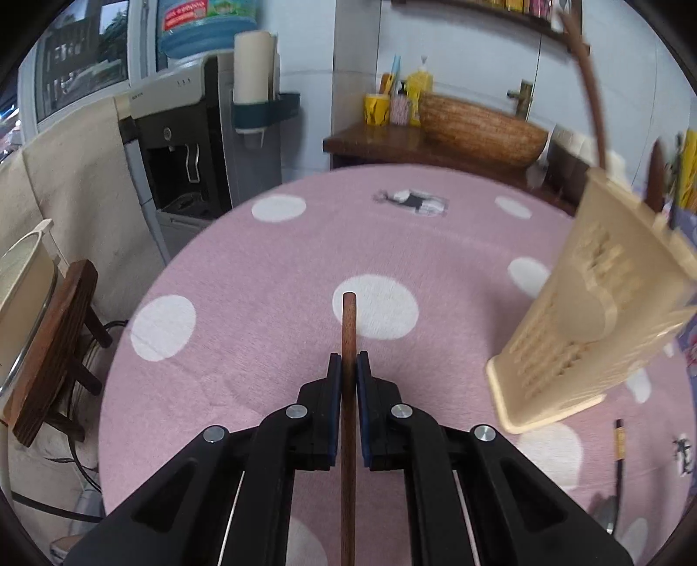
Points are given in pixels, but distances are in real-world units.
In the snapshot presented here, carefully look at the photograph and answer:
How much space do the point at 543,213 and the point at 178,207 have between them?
0.905m

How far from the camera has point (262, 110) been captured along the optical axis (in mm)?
437

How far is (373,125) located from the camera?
2.436 ft

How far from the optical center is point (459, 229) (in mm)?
309

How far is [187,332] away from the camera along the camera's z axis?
0.186m

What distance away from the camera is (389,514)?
10.9cm

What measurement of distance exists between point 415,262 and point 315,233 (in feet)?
0.362

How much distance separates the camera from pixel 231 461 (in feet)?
0.199

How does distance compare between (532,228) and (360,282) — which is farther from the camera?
(532,228)

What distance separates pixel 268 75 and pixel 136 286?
2.365 feet

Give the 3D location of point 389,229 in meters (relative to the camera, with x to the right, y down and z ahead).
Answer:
(0.045, -0.071, 0.295)

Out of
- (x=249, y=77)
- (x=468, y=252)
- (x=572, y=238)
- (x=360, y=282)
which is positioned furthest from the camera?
(x=249, y=77)

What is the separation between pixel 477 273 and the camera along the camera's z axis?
25.2cm

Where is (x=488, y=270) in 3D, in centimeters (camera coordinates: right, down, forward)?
(14.8, -2.4, 25.6)

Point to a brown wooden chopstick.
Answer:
(349, 331)

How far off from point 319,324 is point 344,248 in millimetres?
96

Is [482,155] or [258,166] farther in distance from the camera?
[258,166]

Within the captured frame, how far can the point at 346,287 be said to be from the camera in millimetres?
229
